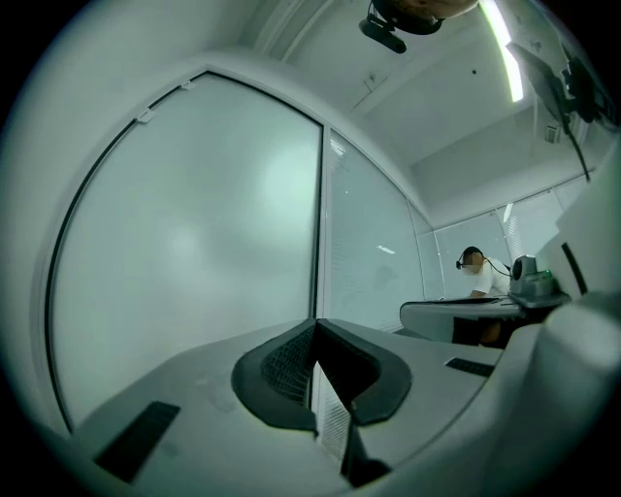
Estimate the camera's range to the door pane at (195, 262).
0.331 metres
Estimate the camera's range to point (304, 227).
0.567 metres
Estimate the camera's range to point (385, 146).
1.662 metres
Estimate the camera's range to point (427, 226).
1.866 metres
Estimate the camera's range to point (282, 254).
0.489 metres
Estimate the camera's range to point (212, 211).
0.386 metres
